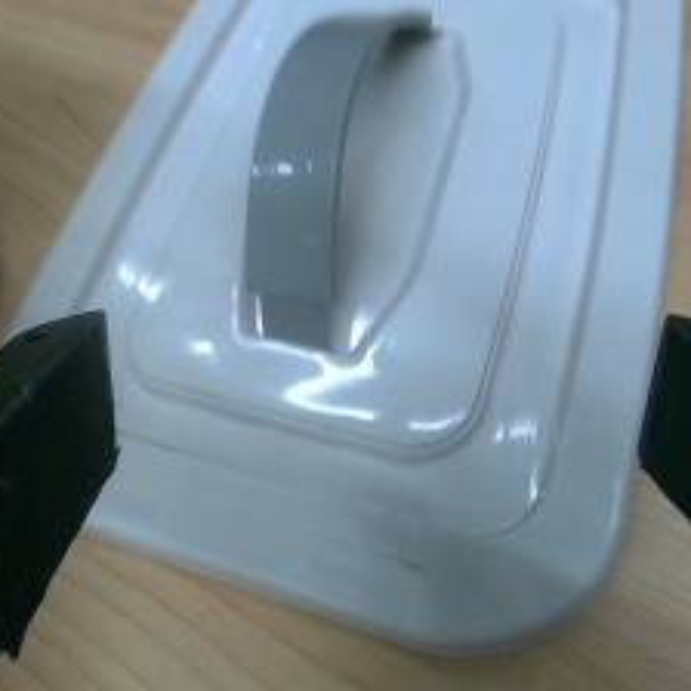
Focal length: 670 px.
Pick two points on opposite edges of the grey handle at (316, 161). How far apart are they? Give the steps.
Real size ≈ 9.1 cm
Opposite edges: (262, 334), (363, 16)
Size in pixels = √((363 − 262)² + (334 − 16)²) = 334 px
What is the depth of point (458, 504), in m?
0.161
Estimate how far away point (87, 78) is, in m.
0.256
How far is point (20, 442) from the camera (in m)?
0.072
